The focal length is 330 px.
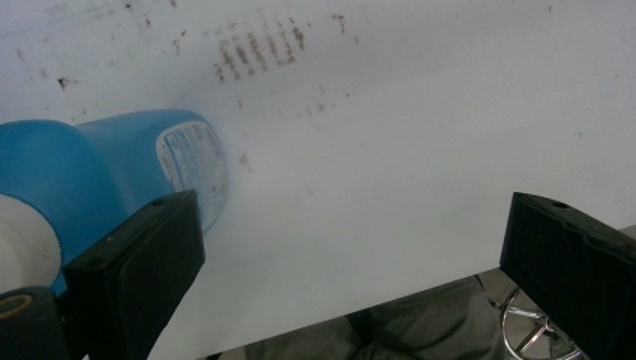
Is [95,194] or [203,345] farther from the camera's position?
[203,345]

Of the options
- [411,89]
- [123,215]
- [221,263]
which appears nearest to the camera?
[123,215]

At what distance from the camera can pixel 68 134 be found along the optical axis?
10.3 cm

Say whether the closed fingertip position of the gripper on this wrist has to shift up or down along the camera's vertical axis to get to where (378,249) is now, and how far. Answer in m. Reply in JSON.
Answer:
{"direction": "down", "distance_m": 0.053}

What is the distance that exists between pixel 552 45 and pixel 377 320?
0.374m

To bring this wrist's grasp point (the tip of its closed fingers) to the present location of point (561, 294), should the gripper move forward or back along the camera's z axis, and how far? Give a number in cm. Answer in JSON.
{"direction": "back", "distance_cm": 3.8}

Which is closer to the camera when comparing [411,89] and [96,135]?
[96,135]

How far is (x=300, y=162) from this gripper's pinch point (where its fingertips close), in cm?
15.5

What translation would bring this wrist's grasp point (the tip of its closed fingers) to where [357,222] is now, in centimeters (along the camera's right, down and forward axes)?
(2.4, 2.9, 16.6)

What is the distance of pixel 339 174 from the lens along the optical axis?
0.884ft

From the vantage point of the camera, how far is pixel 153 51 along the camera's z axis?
24.1 cm

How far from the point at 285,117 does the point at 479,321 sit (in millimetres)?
378

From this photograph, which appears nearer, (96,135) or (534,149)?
(96,135)

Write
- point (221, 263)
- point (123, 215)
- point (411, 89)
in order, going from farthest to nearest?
point (221, 263), point (411, 89), point (123, 215)

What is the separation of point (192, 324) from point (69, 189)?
0.233m

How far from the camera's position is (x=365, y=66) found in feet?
0.829

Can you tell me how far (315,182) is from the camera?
269 mm

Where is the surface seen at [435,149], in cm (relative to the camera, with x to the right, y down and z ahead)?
(9.7, -2.6, 27.0)

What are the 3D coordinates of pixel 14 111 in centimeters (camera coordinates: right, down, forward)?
(-22.8, -5.2, 24.3)

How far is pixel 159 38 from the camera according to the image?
239mm

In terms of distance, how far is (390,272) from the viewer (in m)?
0.291

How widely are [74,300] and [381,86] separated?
239 mm

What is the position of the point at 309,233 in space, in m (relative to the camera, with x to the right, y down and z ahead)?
(-0.007, 0.045, 0.278)

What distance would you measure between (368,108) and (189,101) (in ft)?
0.456

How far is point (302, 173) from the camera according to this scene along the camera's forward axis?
267mm

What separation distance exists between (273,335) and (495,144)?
257 millimetres

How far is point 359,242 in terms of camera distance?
0.283m
